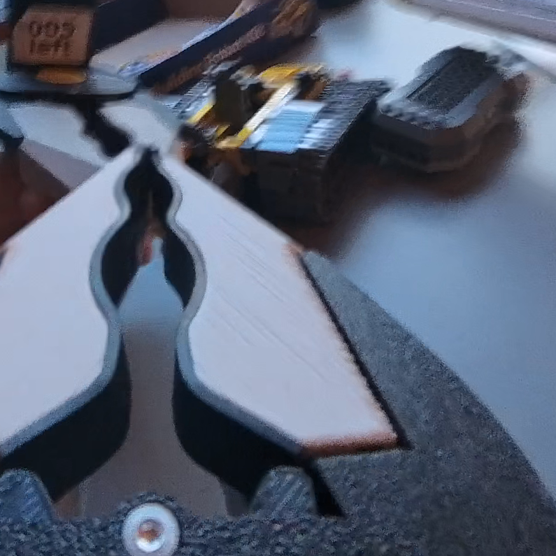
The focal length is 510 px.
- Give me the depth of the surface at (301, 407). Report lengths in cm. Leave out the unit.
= 7.4
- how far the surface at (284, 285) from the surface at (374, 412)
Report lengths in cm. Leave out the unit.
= 2.6
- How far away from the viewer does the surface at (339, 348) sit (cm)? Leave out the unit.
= 8.4
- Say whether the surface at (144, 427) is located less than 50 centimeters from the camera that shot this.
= Yes
